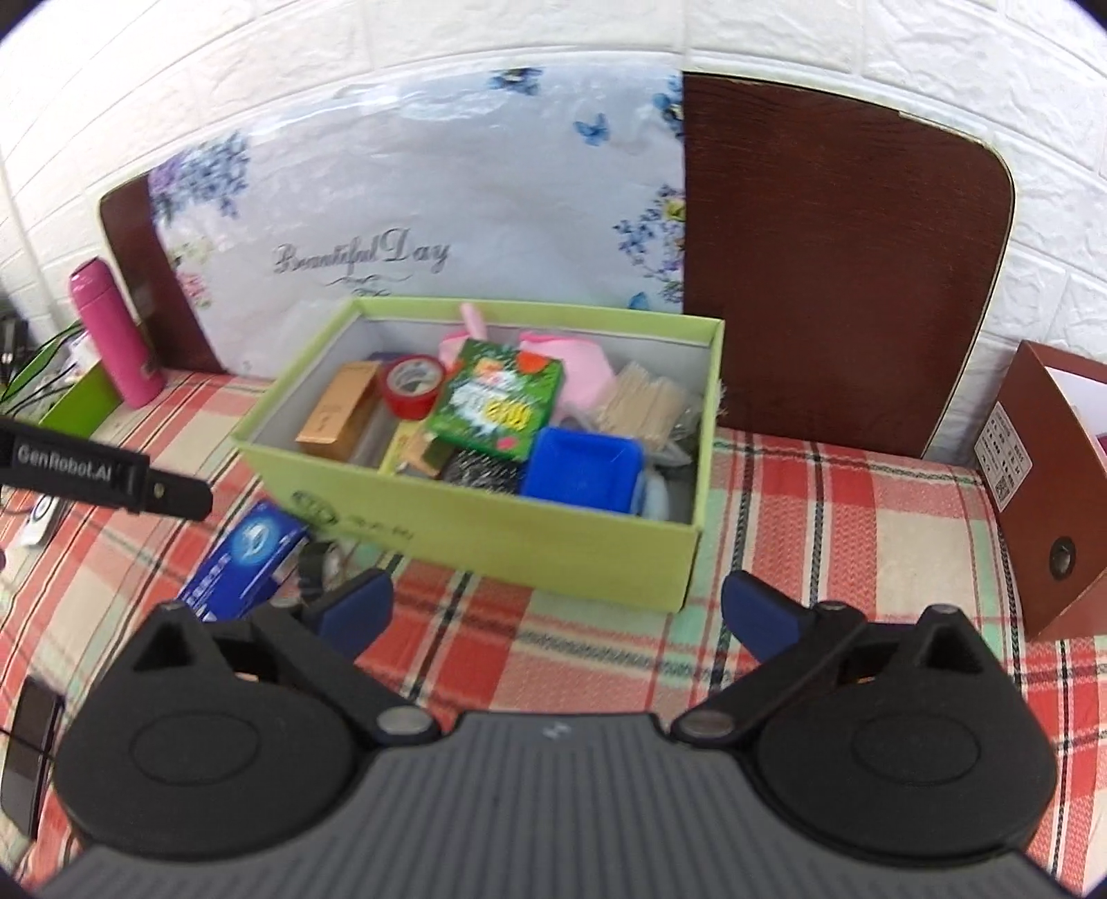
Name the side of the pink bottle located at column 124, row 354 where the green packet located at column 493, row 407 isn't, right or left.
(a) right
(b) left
b

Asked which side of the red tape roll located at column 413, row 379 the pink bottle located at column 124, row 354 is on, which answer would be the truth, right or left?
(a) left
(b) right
a

